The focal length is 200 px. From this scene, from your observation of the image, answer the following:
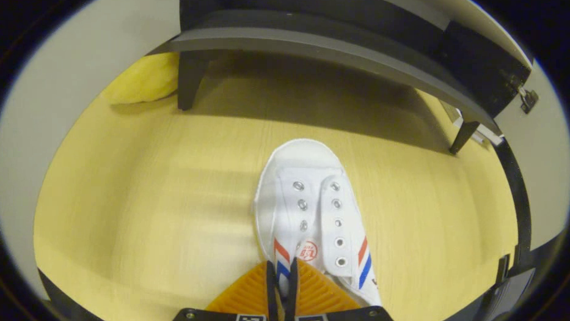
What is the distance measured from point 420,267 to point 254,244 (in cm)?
18.6

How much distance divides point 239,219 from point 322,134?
144mm

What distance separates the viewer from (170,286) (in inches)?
4.46

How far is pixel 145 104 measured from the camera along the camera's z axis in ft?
0.733

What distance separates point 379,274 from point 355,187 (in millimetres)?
108

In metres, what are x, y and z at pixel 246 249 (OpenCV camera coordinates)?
(-0.032, 0.084, 0.146)

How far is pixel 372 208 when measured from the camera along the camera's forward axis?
18.4cm

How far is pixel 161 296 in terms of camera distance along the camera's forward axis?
0.105 metres

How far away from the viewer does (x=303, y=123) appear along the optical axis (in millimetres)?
234

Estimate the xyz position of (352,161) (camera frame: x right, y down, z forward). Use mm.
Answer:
(77, 1, 214)

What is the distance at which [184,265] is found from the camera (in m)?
0.128

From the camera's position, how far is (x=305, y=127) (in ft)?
0.759

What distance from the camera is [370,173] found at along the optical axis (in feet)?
0.682

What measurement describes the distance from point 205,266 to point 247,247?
42 mm

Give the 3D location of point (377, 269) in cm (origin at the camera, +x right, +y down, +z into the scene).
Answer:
(9.3, 11.8, 14.7)

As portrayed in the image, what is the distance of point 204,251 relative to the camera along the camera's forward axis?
13.8 cm
